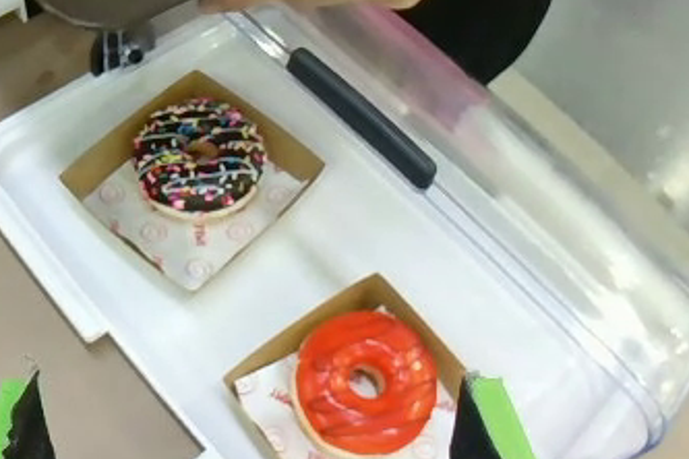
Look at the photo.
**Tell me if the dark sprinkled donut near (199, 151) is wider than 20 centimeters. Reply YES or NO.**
NO.

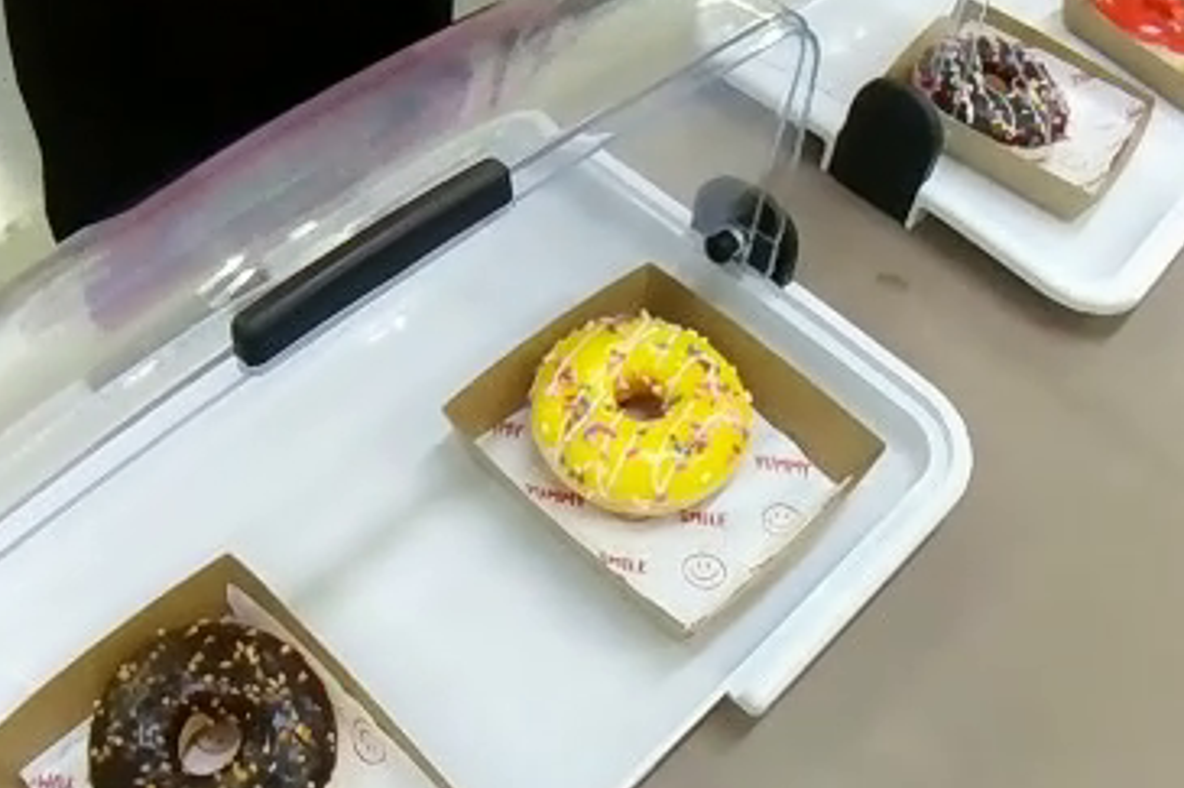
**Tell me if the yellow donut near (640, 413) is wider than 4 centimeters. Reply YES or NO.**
YES.

